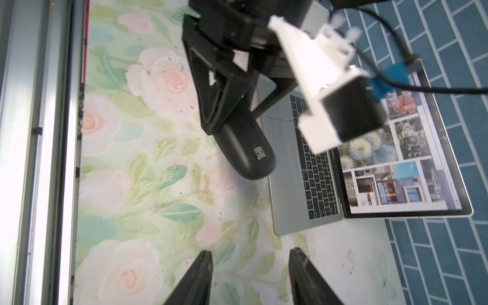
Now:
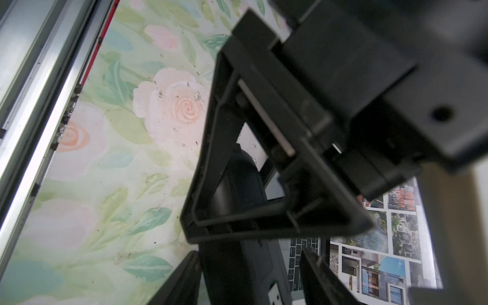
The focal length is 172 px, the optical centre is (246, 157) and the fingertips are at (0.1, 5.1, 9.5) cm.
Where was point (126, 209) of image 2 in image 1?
[149, 170]
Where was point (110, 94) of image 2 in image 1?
[108, 82]
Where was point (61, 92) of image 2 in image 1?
[70, 92]
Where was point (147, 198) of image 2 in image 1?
[163, 160]
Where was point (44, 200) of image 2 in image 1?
[86, 172]
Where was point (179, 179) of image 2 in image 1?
[185, 140]
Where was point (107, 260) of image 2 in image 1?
[147, 210]
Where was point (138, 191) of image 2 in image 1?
[155, 155]
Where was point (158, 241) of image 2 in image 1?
[183, 192]
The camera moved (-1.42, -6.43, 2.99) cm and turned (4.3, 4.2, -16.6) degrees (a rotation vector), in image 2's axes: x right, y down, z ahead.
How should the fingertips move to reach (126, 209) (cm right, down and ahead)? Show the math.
Same point in image 1: (149, 170)
Lens distortion: small
With the camera's turn undone = (149, 170) rotated by (-4.3, -4.2, 16.6) degrees = (130, 152)
Parallax in y = 152 − 209 = -57 px
Pixels from centre = 152 − 157 = -5 px
Depth = (focal length × move down − pixels from centre × move ahead) ÷ parallax = (172 × (-6.43) − (-5) × 2.99) ÷ (-57) = (-1105.96 − (-14.95)) ÷ (-57) = -1091.01 ÷ (-57) = 19.1 cm
Right of the camera ≈ -13.5 cm
Down from the camera ≈ 5.4 cm
From the fingertips = (right, down, depth) − fingertips = (-13.5, 5.4, 19.1) − (0.1, 5.1, 9.5) = (-13.6, 0.3, 9.6) cm
Between the fingers? no
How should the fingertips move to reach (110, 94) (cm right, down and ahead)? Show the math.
Same point in image 1: (108, 82)
Lens distortion: small
With the camera's turn undone = (108, 82) rotated by (-4.3, -4.2, 16.6) degrees = (119, 55)
Parallax in y = 55 − 94 = -39 px
Pixels from centre = 55 − 157 = -102 px
Depth = (focal length × move down − pixels from centre × move ahead) ÷ parallax = (172 × (-6.43) − (-102) × 2.99) ÷ (-39) = (-1105.96 − (-304.98)) ÷ (-39) = -800.98 ÷ (-39) = 20.5 cm
Right of the camera ≈ -16.2 cm
Down from the camera ≈ -7.1 cm
From the fingertips = (right, down, depth) − fingertips = (-16.2, -7.1, 20.5) − (0.1, 5.1, 9.5) = (-16.3, -12.2, 11.0) cm
Between the fingers? no
